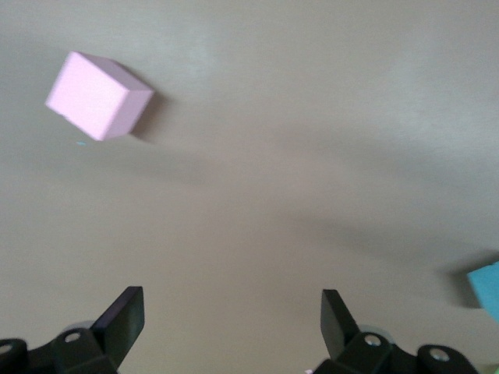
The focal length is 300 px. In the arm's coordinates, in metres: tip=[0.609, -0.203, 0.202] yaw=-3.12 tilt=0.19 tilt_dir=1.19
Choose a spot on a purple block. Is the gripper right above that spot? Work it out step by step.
Purple block: at (94, 93)
Where the gripper would land: (255, 197)
Error right in the picture ~ -0.141 m
Error up in the picture ~ 0.121 m
Picture right, in the arm's axes = (cos(yaw), sin(yaw)) = (cos(-3.12), sin(-3.12)) = (-1.000, -0.022)
Picture up, in the arm's axes = (-sin(yaw), cos(yaw)) = (0.022, -1.000)
Move = error right * picture right + error up * picture up = -0.141 * (-1.000, -0.022) + 0.121 * (0.022, -1.000) = (0.144, -0.118) m
New position = tip + move = (0.609, -0.203) + (0.144, -0.118) = (0.753, -0.321) m
Distance to move = sqrt(0.144**2 + (-0.118)**2) = 0.186 m
Lined up (within 0.02 m)? 0.186 >= 0.02, so no
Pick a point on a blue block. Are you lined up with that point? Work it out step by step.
Blue block: at (484, 280)
Where the gripper would land: (255, 197)
Error right in the picture ~ 0.270 m
Error up in the picture ~ -0.097 m
Picture right, in the arm's axes = (cos(yaw), sin(yaw)) = (cos(-3.12), sin(-3.12)) = (-1.000, -0.022)
Picture up, in the arm's axes = (-sin(yaw), cos(yaw)) = (0.022, -1.000)
Move = error right * picture right + error up * picture up = 0.270 * (-1.000, -0.022) + (-0.097) * (0.022, -1.000) = (-0.272, 0.091) m
New position = tip + move = (0.609, -0.203) + (-0.272, 0.091) = (0.337, -0.112) m
Distance to move = sqrt((-0.272)**2 + 0.091**2) = 0.287 m
Lined up (within 0.02 m)? 0.287 >= 0.02, so no
